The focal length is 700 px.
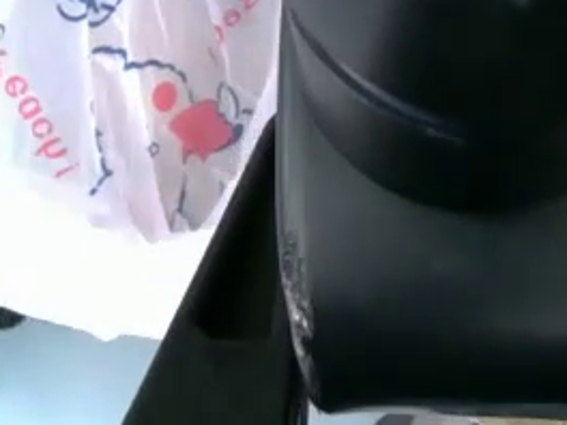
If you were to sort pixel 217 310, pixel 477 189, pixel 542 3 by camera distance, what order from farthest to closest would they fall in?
pixel 217 310 → pixel 477 189 → pixel 542 3

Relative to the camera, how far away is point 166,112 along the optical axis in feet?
1.361

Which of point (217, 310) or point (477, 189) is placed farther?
point (217, 310)

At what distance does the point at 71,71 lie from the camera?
388 millimetres

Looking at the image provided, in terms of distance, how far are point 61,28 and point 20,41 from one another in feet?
0.069

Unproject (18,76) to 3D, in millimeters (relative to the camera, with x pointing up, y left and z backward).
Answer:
(72, 138, -380)

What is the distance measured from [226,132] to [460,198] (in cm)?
32.5

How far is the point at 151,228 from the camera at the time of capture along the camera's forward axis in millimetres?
405

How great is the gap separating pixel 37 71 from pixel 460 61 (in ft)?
1.215

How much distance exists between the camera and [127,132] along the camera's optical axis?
410mm

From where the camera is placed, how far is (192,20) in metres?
0.402

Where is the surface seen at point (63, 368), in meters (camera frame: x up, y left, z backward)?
(-0.397, 0.557, -1.910)

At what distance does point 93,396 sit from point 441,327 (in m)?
1.857

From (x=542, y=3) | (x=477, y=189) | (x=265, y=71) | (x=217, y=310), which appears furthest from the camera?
(x=265, y=71)

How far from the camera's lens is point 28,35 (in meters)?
0.368

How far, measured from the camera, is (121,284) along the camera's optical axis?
0.310 m

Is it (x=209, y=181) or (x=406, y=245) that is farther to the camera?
(x=209, y=181)

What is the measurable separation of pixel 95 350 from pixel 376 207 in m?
1.843

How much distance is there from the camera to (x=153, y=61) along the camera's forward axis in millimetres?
415

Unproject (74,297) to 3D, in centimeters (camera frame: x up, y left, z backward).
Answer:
(-3.6, 8.9, -32.0)

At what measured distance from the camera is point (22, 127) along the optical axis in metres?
0.388
